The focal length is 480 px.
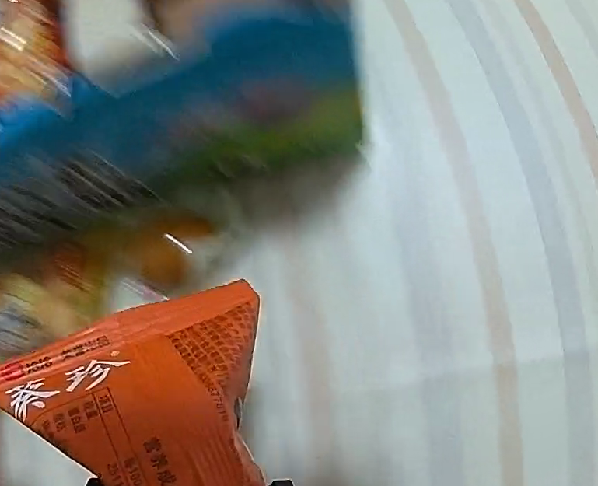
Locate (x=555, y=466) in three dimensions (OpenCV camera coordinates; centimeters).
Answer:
(13.0, 9.4, 19.1)

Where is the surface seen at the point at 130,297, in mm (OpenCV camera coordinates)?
(-88, 27, 240)

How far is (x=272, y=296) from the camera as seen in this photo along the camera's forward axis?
234 millimetres

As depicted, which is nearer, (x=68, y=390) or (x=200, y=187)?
(x=68, y=390)

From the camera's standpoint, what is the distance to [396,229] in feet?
0.758

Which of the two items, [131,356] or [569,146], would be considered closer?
[131,356]

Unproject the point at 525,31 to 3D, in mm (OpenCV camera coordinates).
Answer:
(137, -131, 242)

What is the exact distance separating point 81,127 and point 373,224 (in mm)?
138

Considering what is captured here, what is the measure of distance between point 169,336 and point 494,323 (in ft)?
0.537

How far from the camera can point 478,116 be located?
0.235m

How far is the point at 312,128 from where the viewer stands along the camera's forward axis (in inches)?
8.25

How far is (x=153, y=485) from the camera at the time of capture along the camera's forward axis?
0.087 meters

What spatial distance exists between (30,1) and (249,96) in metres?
0.225

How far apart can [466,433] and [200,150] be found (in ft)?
0.566

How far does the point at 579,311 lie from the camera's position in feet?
0.676

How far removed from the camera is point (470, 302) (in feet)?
0.715

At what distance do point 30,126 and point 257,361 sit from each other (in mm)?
148

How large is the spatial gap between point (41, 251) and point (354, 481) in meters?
0.203

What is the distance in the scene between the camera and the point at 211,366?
0.343 ft

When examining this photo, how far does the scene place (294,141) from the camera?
0.218m

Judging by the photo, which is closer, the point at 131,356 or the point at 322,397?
the point at 131,356
